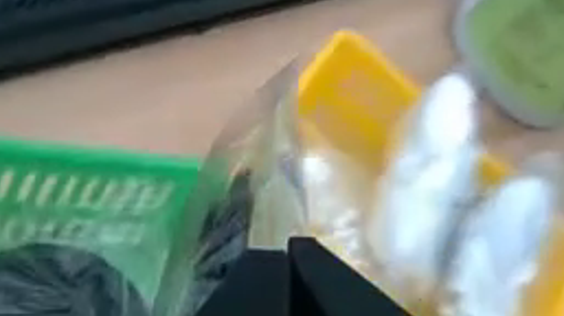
real distance the point at x=457, y=202 to the point at x=488, y=220 (cm): 1.8
the point at x=488, y=220 distance from lens (cm): 29.0
front-most of the point at x=350, y=231, the point at x=343, y=62: point at x=350, y=231
estimated depth of the point at x=42, y=12 (cm): 30.4
depth to the point at x=457, y=202 (cm): 28.1
the point at x=453, y=207 depth value (cm): 27.9
